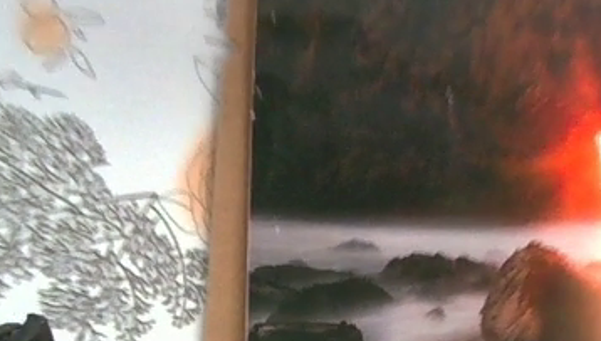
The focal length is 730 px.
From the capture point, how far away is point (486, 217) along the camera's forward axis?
0.836 ft

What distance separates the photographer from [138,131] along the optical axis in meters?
0.23

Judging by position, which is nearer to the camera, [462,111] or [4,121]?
[4,121]

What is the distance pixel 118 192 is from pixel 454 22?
13.2 cm

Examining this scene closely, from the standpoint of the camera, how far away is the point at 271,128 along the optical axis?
0.24 m

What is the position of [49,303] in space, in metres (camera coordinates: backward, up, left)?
(-0.218, -0.037, 0.070)

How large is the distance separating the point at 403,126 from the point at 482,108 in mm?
33

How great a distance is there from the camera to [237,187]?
235 millimetres

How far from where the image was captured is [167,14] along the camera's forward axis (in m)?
0.24

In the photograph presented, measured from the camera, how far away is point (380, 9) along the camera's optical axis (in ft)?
0.84

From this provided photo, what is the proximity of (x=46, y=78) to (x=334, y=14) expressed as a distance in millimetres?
95

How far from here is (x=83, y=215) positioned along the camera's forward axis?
0.734ft

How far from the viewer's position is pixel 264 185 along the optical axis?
23.4 centimetres

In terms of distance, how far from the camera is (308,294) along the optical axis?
0.763 feet

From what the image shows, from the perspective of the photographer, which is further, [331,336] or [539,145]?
[539,145]

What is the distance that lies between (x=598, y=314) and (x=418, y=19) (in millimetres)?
127

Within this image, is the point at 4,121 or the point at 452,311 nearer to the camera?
the point at 4,121

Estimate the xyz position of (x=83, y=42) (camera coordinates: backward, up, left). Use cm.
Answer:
(-23.1, 4.0, 6.7)

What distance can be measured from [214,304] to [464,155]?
0.10 meters

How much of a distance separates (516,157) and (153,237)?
0.13 meters

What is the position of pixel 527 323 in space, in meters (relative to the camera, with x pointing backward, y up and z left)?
(-0.253, -0.053, -0.080)
